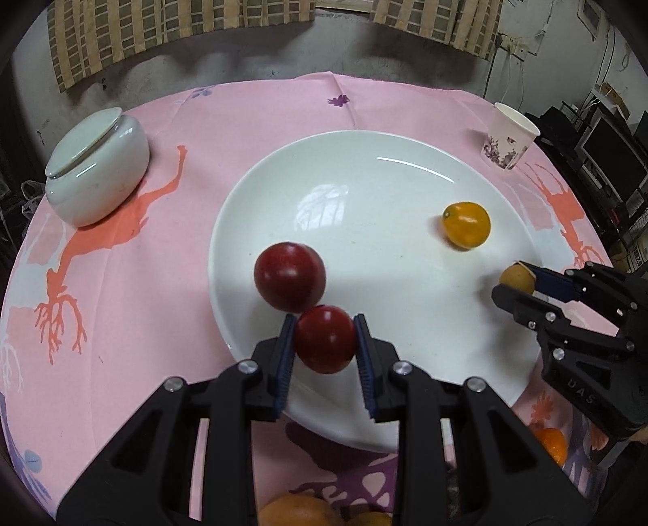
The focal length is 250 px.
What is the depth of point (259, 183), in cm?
17.6
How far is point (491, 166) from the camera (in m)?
0.262
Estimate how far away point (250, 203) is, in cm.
16.9
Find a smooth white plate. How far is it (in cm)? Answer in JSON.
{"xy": [365, 198], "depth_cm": 20.3}
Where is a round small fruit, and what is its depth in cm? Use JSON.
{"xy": [466, 221], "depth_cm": 16.4}
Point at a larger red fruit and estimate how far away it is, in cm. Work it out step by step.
Pixel: (288, 271)
Endpoints: (254, 270), (325, 284)
Span in the image = √((325 - 254)² + (284 - 270)²) = 72 px
True span ≈ 3.9 cm
Distance = focal length · true span / span in the image = 250 · 3.9 / 72 = 13.5 cm
